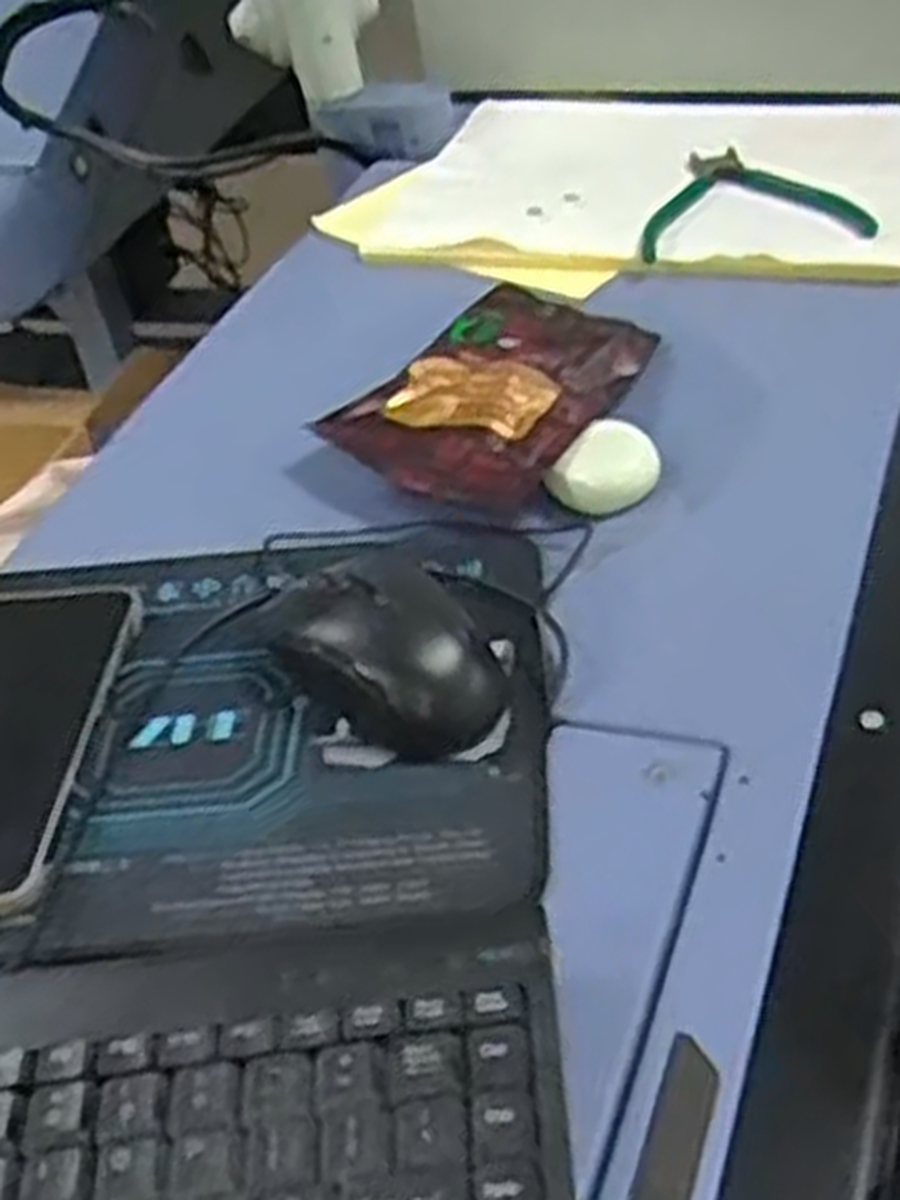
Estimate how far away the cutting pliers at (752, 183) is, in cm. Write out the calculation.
Edge pixels: (636, 250), (877, 221)
Actual size parallel to the image plane ≈ 13.6 cm
Size in pixels = √((877 - 636)² + (250 - 221)²) = 243 px
Focal length ≈ 1470 px
Distance = focal length × actual size / size in pixels = 1470 × 13.6 / 243 = 82.3 cm
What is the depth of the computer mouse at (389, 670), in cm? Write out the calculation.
Edge pixels: (311, 575), (480, 743)
Actual size parallel to the image plane ≈ 8.6 cm
Size in pixels = √((480 - 311)² + (743 - 575)²) = 238 px
Distance = focal length × actual size / size in pixels = 1470 × 8.6 / 238 = 53.1 cm
